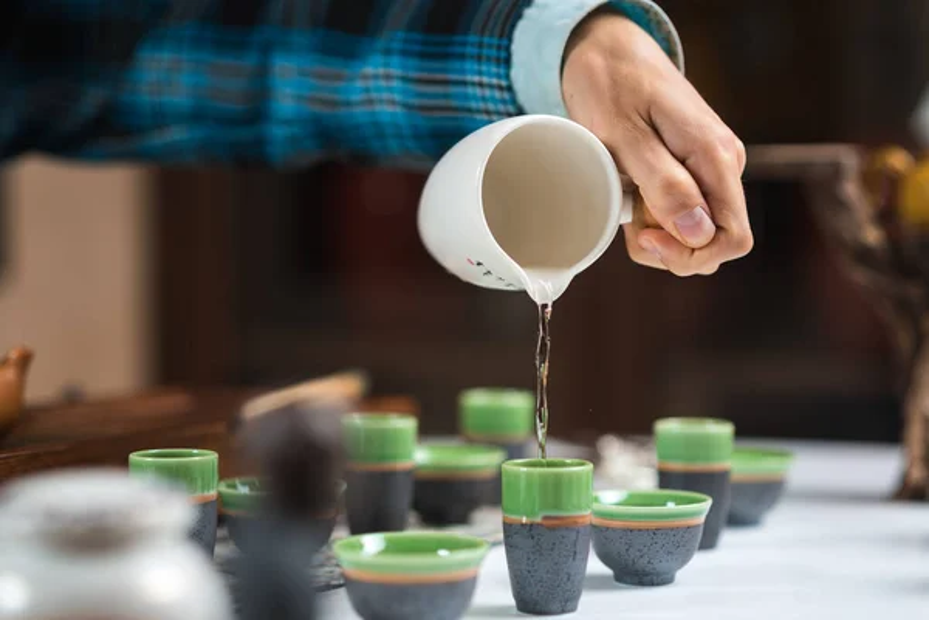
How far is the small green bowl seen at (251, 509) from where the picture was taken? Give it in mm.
768
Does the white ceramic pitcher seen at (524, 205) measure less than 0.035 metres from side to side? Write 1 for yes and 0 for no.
0
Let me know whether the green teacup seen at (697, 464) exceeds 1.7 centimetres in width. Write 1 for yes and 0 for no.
1
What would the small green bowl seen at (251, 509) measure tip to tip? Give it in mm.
49
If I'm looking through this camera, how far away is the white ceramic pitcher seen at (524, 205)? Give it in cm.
89.6
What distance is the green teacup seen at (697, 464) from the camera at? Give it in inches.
37.1
